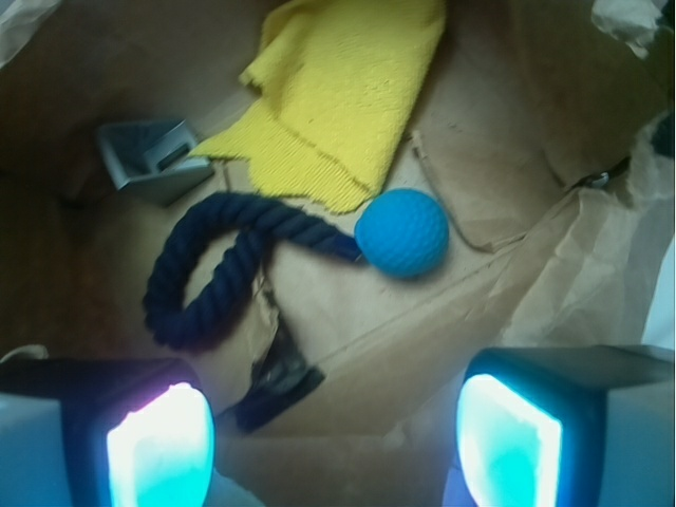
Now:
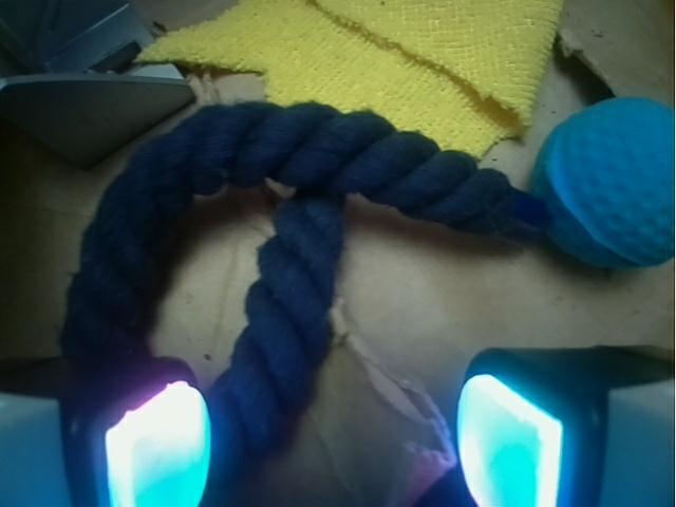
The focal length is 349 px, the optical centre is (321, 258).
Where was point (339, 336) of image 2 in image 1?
[254, 293]
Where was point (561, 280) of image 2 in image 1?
[384, 279]
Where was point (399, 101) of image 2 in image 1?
[313, 178]
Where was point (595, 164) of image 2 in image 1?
[368, 223]
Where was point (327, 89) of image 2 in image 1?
[278, 170]
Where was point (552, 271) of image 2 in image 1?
[380, 274]
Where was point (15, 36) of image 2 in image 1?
[128, 144]
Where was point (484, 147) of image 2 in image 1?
[355, 204]
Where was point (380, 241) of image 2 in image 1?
[294, 252]
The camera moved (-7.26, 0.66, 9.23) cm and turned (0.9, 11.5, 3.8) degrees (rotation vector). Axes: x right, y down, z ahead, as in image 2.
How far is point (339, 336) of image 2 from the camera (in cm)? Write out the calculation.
In image 1: (254, 293)
Lens distortion: small
Corrected for the turn = (254, 293) rotated by (-0.9, -11.5, -3.8) degrees = (180, 308)
Disparity in x = 180 - 339 = -159 px
Pixels from centre = 180 - 321 = -141 px
Depth = (focal length × move right - pixels from centre × move ahead) / disparity = (349 × (-7.26) - (-141) × 9.23) / (-159) = (-2533.74 - (-1301.43)) / (-159) = -1232.31 / (-159) = 7.8 cm
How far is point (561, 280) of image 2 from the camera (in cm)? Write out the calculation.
In image 1: (384, 279)
Lens distortion: too large to triangulate
Depth ≈ 9.7 cm
